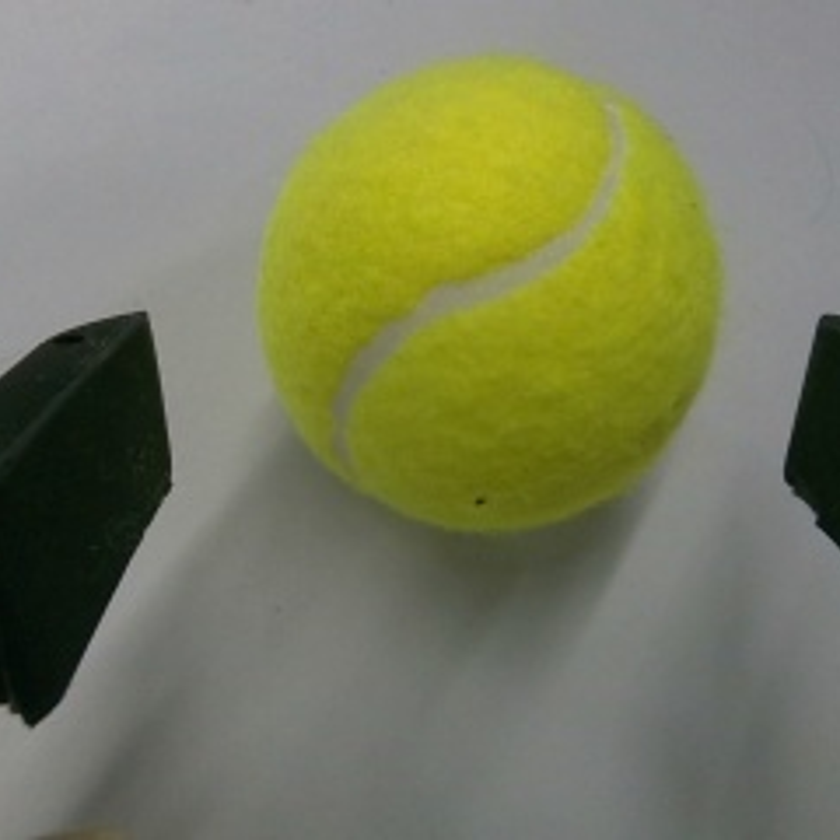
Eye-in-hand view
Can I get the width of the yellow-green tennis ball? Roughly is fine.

0.06 m

